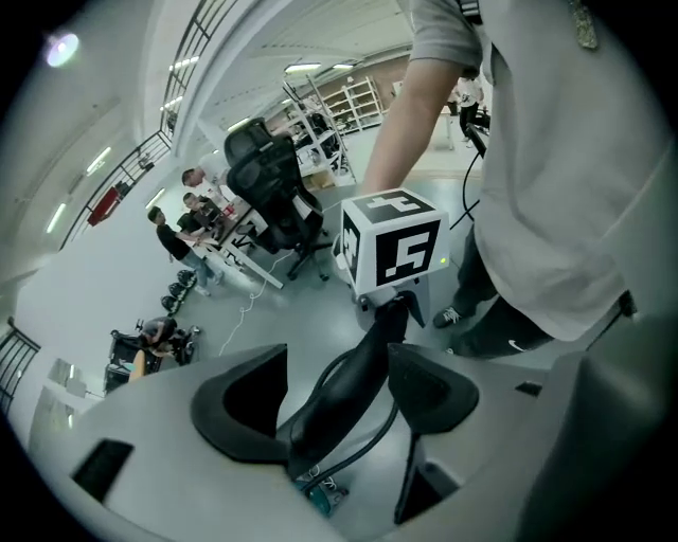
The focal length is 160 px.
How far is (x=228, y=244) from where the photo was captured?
3.591ft

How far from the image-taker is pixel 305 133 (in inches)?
80.69

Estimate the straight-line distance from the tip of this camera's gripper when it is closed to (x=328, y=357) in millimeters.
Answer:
1109

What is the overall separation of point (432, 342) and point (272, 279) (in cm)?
143.9

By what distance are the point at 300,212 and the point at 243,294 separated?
1.451 meters

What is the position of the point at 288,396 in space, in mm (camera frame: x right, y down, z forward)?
(-372, 963, 966)

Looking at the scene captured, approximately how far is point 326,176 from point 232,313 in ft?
8.432

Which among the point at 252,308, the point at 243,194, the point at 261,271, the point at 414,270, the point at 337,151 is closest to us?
the point at 414,270

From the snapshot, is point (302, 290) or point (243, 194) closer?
point (243, 194)

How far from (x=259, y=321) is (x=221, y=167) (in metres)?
1.787

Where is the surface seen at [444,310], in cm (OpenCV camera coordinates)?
(67.3, 27.8, 89.1)

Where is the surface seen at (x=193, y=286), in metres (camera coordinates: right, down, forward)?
(-3.227, 0.425, 2.807)

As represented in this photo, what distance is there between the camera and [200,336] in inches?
69.18

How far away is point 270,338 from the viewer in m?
1.320

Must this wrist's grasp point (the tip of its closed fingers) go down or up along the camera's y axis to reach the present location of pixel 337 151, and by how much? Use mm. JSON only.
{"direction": "up", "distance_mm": 2078}

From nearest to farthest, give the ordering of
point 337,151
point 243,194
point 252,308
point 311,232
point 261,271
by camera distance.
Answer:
point 243,194 < point 311,232 < point 261,271 < point 252,308 < point 337,151

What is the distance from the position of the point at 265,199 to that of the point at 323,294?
2.871ft

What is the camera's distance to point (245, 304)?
172.3 centimetres

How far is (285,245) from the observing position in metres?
1.080

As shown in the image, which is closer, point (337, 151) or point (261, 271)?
point (261, 271)

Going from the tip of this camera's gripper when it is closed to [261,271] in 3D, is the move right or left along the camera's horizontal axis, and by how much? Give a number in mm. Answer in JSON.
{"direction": "left", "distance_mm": 716}

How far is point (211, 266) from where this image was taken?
9.414ft

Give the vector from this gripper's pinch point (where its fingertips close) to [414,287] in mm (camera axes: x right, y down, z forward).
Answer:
(80, -30, 63)

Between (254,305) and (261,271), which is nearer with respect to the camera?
(261,271)

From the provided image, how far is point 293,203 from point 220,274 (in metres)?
2.310

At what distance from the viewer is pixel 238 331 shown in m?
1.512

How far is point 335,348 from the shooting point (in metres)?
1.067
